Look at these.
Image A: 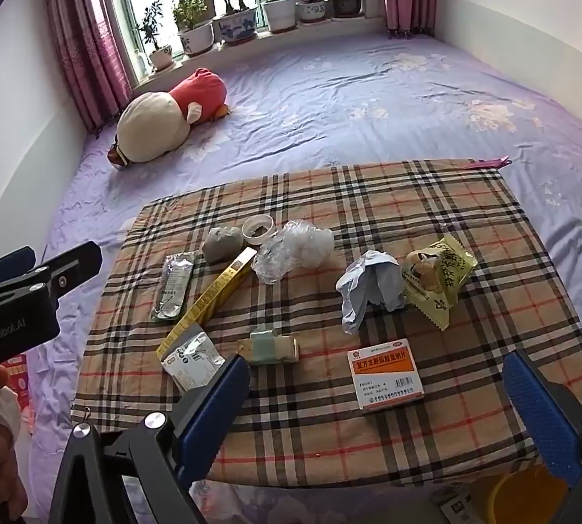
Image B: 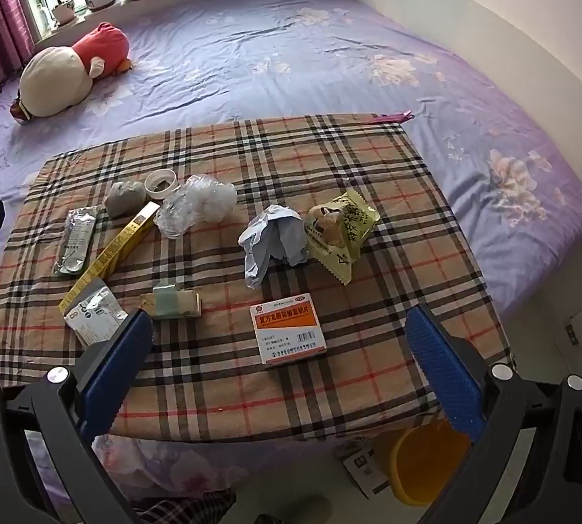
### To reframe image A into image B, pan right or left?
right

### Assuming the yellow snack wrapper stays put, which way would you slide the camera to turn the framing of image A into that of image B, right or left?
right

